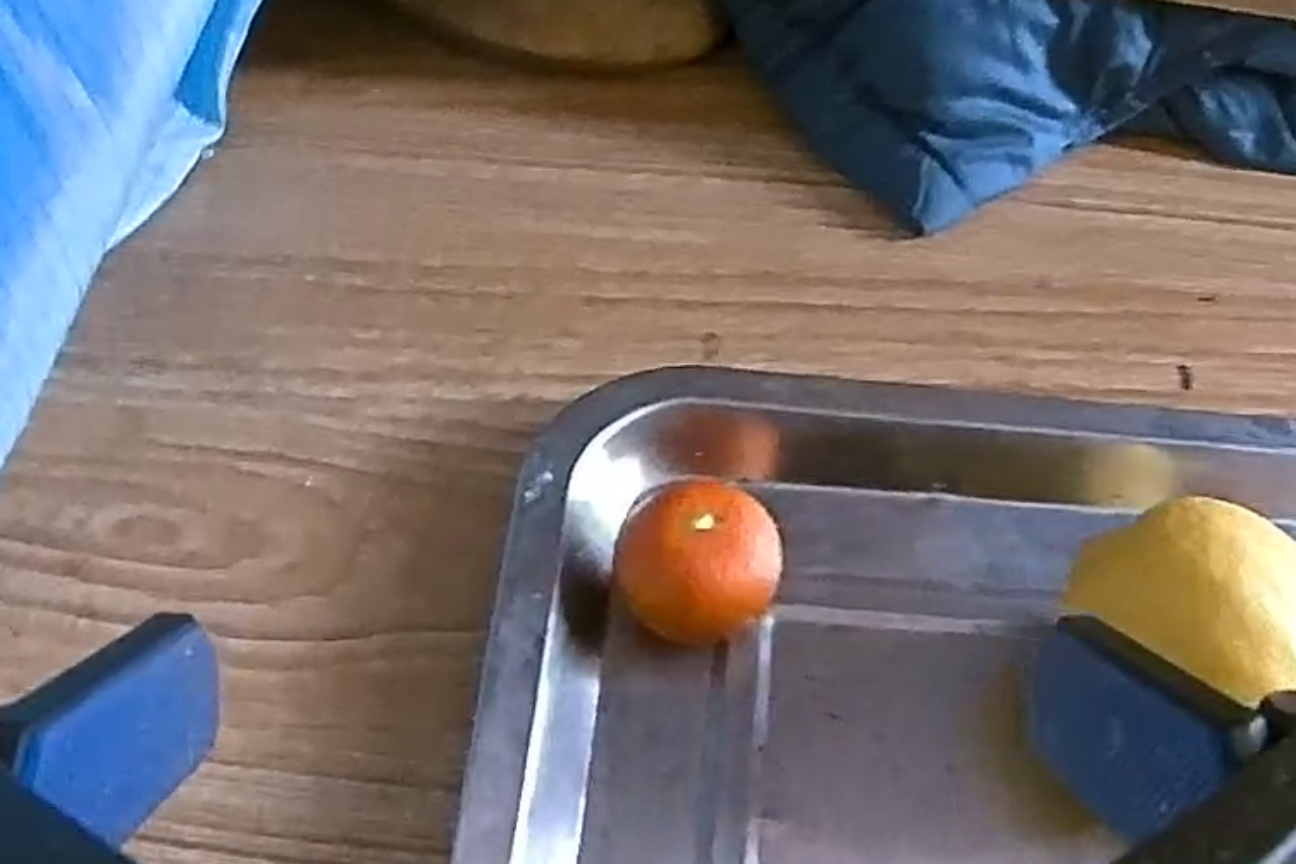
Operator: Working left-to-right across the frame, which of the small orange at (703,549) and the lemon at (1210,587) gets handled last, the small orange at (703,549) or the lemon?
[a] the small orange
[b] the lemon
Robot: [b]
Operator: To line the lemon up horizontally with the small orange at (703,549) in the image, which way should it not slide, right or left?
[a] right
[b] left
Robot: [a]
